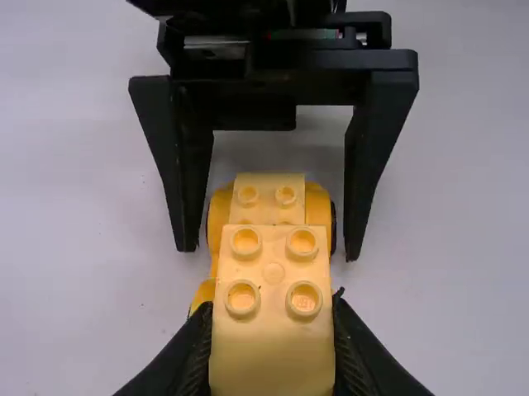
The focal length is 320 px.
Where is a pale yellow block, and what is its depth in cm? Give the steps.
Pixel: (273, 336)
Edges: (213, 310), (331, 310)
Size in the image = 331 − 213 = 118 px
Actual size ≈ 3.1 cm
Depth = focal length × actual size ÷ size in the image = 320 × 3.1 ÷ 118 = 8.4 cm
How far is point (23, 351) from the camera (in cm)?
14.9
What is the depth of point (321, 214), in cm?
13.9
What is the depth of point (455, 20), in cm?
28.2
